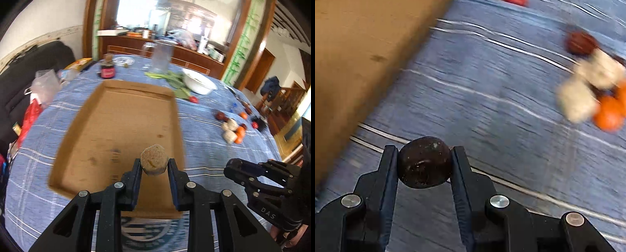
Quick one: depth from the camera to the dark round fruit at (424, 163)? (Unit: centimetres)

11 centimetres.

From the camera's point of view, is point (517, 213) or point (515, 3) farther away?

I'd go with point (515, 3).

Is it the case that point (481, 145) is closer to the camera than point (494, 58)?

Yes

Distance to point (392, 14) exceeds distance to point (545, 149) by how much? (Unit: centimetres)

Point (392, 14) sits 6 centimetres further back.

